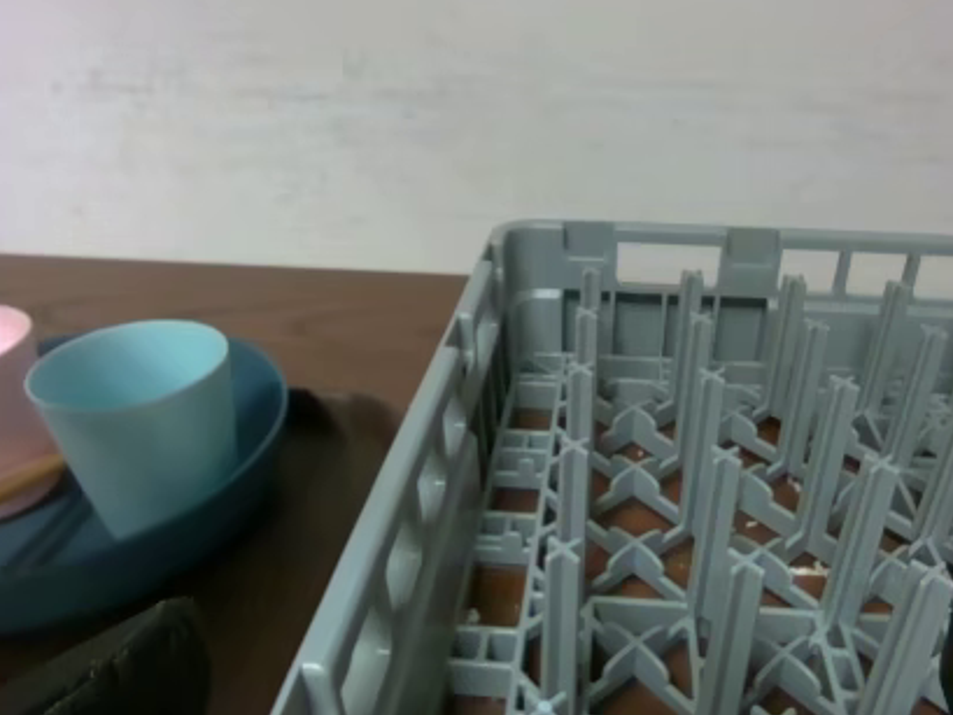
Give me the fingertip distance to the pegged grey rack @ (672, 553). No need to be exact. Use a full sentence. Measured from the fingertips, the pegged grey rack is 0.25 meters away.
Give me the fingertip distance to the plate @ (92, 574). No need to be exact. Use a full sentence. Measured from the fingertips, the plate is 0.26 meters away.
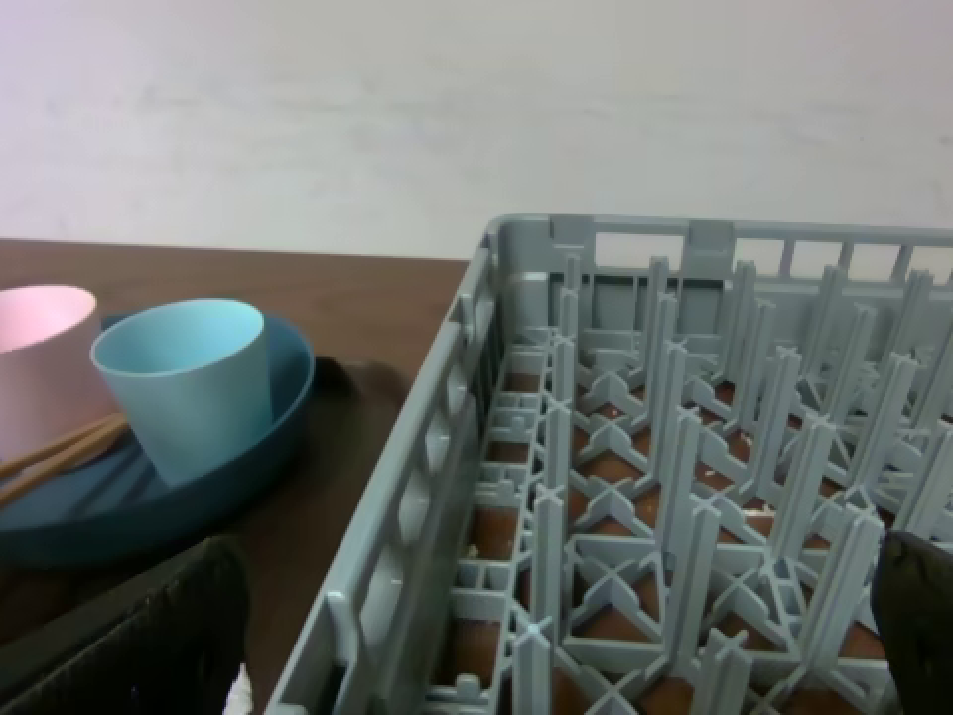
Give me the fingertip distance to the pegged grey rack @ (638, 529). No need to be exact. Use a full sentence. Measured from the fingertips, the pegged grey rack is 0.22 meters away.
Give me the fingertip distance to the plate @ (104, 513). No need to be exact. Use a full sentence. Measured from the fingertips, the plate is 0.26 meters away.
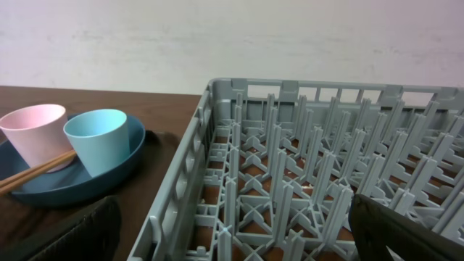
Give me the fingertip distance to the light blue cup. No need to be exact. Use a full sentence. Measured from the fingertips, the light blue cup is 0.25 meters away.
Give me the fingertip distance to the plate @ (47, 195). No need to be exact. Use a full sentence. Measured from the fingertips, the plate is 0.27 meters away.
